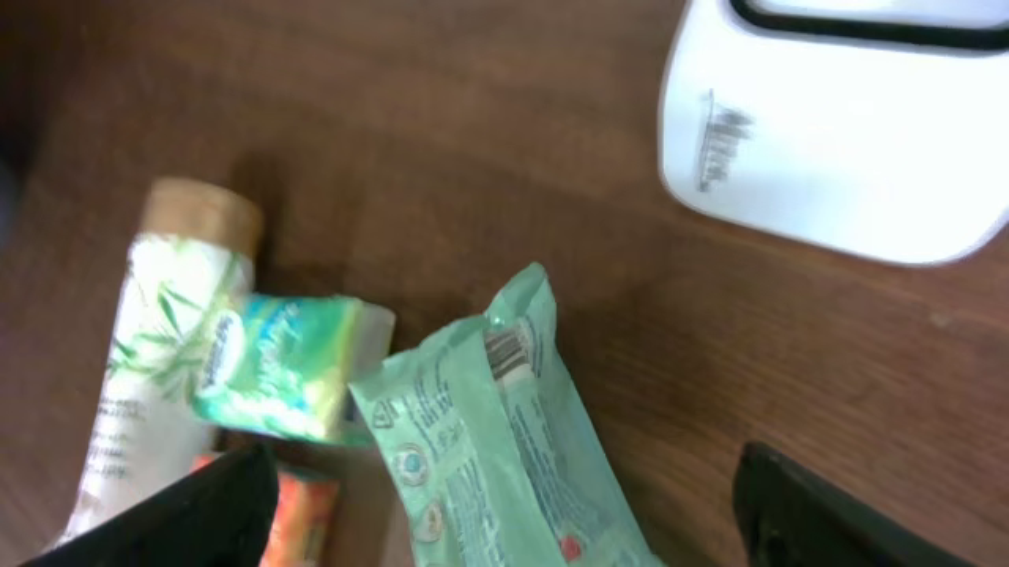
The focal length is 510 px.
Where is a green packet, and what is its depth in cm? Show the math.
Pixel: (470, 407)
Edges: (399, 492), (587, 418)
Apparent size = sqrt((587 - 399)**2 + (492 - 418)**2) = 202 px
Physical size ~ 6.1 cm
Depth = focal length * physical size / apparent size = 510 * 6.1 / 202 = 15.4 cm
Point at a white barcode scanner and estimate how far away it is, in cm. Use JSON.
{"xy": [836, 100], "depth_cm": 12.6}
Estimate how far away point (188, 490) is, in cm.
7.3
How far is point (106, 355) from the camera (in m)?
0.270
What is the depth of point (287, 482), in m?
0.178
